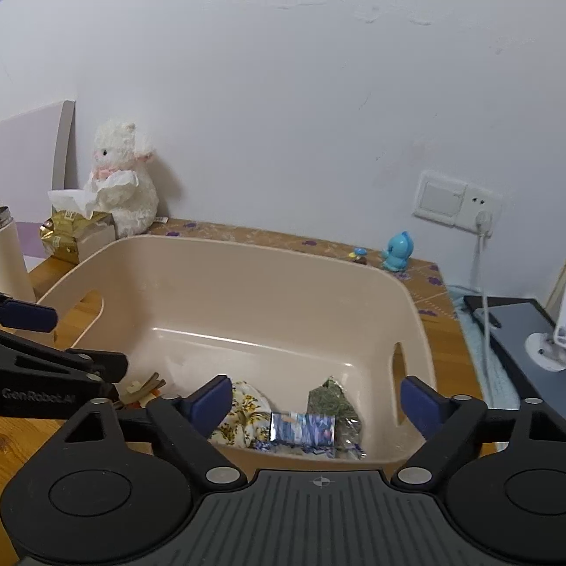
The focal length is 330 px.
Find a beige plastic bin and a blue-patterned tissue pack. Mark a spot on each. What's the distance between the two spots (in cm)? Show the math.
Beige plastic bin: at (280, 321), depth: about 34.4 cm
Blue-patterned tissue pack: at (304, 431), depth: about 23.6 cm
Difference in the image plane: about 8.5 cm
Depth difference = 34.4 - 23.6 = 10.8 cm
Straight-line distance = sqrt(difference in the image plane^2 + depth difference^2) = sqrt(8.5^2 + 10.8^2) = 13.7 cm
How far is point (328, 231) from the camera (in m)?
0.633
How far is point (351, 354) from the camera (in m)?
0.346
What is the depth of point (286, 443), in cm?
23.1
